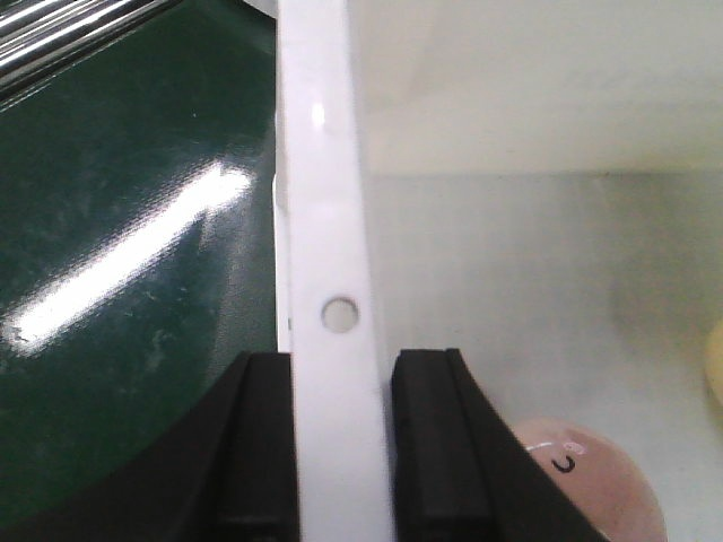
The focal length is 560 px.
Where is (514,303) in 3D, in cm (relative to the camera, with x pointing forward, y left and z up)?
(34.5, -10.3, -3.4)

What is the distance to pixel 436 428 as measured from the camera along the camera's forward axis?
0.084 meters

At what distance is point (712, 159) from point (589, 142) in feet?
0.307

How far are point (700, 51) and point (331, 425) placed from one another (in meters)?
0.237

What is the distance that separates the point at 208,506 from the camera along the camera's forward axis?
2.77 inches

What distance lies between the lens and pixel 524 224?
356 millimetres

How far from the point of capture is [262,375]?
9.8cm

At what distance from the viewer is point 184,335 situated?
332 mm

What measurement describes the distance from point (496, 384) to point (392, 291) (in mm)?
77

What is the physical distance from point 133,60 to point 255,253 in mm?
163

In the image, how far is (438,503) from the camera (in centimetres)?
7.2

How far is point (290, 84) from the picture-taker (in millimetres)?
117

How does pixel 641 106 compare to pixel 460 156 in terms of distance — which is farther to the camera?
pixel 460 156

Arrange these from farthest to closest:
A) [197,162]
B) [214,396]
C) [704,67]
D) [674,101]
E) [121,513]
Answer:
[197,162]
[674,101]
[704,67]
[214,396]
[121,513]

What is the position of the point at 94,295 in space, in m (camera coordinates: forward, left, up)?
(0.333, 0.150, -0.028)

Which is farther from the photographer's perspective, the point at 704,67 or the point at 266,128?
the point at 266,128

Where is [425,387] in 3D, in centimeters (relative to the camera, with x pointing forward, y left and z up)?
(9.2, -1.3, -2.3)

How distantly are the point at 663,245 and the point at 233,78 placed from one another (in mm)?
309

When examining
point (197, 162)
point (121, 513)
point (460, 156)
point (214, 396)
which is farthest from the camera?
point (197, 162)

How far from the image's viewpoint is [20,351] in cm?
31.7

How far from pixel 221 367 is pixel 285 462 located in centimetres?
25.8

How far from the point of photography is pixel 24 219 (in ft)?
1.120

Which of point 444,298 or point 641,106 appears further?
point 444,298
